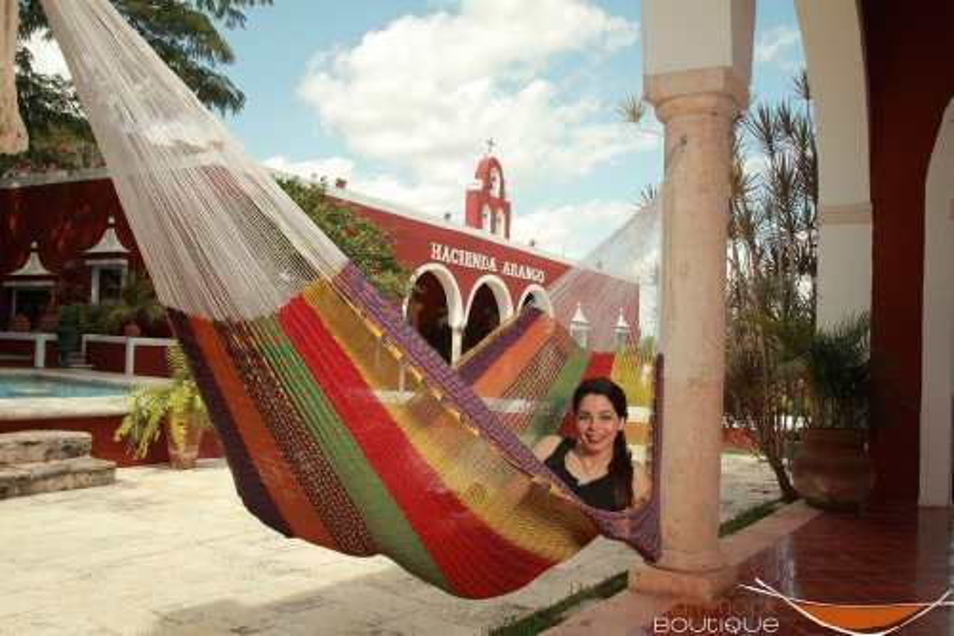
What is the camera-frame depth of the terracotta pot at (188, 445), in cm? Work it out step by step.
Opposite edges: (186, 422), (186, 469)
Physical size parallel to the image plane ≈ 27.7 cm
Size in the image = 469 − 422 = 47 px
Focal length ≈ 820 px
Depth = focal length × physical size ÷ size in the image = 820 × 27.7 ÷ 47 = 483.3 cm
